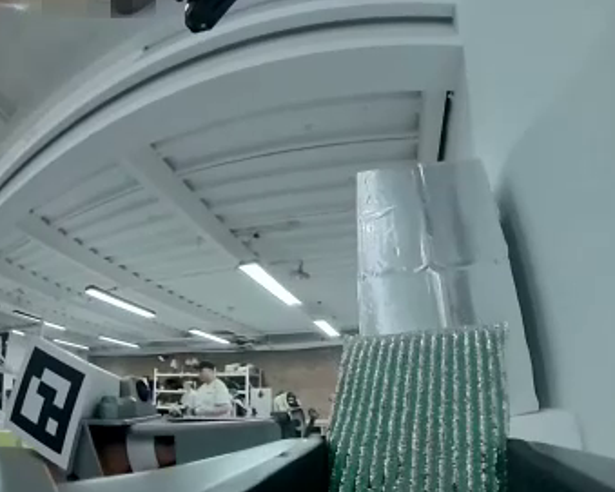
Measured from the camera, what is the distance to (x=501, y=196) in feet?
2.23

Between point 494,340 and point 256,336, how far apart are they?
6512 mm

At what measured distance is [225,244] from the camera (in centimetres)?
273.9

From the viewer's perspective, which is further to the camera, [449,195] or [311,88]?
[311,88]

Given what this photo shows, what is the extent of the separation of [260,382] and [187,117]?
5.35m

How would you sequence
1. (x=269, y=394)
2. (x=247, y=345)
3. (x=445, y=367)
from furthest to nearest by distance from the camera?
(x=247, y=345), (x=269, y=394), (x=445, y=367)

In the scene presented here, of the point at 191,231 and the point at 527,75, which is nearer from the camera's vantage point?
the point at 527,75

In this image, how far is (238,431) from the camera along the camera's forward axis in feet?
0.52

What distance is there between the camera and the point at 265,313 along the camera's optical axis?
4917 mm

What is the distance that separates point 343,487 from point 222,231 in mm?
2741

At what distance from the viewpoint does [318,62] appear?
1.15m

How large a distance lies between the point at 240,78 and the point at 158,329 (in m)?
5.89

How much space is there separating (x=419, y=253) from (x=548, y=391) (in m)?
0.43

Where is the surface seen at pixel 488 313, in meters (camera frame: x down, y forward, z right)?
(0.128, 0.457, 0.361)

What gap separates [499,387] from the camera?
73 mm

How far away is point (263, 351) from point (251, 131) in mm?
5288

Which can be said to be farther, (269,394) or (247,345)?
(247,345)

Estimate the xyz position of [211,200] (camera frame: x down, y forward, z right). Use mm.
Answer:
(-380, 2413, -799)

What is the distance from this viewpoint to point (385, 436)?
0.266 ft

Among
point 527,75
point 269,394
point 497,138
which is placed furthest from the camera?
point 269,394

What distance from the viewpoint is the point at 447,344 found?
0.311 ft

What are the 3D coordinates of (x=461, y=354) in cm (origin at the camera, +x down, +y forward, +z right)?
(4.2, 8.9, 5.8)

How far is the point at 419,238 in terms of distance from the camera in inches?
23.55
